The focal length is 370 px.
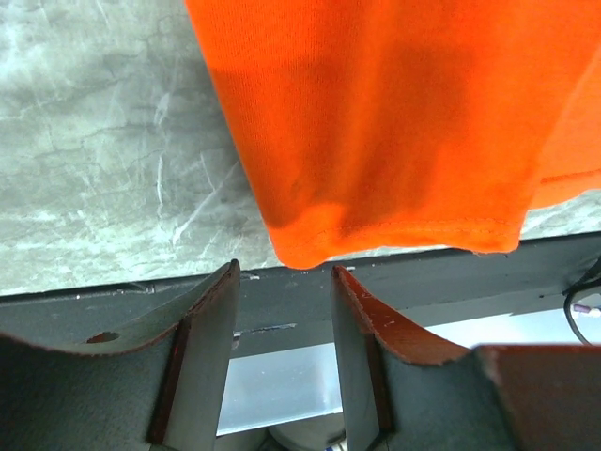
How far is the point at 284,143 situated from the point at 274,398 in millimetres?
403

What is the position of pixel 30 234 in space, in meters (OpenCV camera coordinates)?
(-0.100, 0.002, 0.136)

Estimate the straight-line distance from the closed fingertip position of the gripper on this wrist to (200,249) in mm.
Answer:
41

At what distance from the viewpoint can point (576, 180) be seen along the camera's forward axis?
0.155 meters

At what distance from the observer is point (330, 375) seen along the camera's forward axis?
39.8cm

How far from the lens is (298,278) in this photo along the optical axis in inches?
7.98

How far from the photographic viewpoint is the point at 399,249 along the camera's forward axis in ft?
0.656

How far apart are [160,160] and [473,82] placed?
0.322 ft

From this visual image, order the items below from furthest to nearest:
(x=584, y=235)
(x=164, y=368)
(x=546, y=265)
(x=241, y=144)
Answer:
1. (x=546, y=265)
2. (x=584, y=235)
3. (x=241, y=144)
4. (x=164, y=368)

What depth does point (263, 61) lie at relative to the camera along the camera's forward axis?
0.092m

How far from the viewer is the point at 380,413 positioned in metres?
0.061

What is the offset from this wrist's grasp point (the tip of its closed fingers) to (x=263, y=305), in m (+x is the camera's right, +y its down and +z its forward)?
(-0.015, 0.029, 0.070)

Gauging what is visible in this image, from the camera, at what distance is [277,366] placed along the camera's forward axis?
1.077ft

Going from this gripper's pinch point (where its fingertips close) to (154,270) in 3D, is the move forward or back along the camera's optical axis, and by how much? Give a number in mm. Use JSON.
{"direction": "forward", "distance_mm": 21}

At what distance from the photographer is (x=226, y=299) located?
0.407 ft

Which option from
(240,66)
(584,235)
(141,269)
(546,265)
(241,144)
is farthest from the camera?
(546,265)

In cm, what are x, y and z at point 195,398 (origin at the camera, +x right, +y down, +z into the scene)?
(-2.6, 4.2, 9.1)

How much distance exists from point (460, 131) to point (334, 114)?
4.3cm

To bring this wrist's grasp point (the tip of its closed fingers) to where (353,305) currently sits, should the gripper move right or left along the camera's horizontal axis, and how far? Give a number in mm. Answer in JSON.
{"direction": "right", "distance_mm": 20}

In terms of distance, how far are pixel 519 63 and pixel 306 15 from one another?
6.2 cm

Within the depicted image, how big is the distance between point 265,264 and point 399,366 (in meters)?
0.140

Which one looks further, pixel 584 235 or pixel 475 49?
pixel 584 235

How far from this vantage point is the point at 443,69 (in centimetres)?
10.2

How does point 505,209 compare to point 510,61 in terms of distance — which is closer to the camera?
point 510,61

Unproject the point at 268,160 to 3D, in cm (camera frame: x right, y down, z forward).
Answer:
(-1.0, -2.2, 11.7)

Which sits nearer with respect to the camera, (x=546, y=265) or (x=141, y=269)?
(x=141, y=269)

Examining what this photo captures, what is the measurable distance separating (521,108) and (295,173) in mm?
74
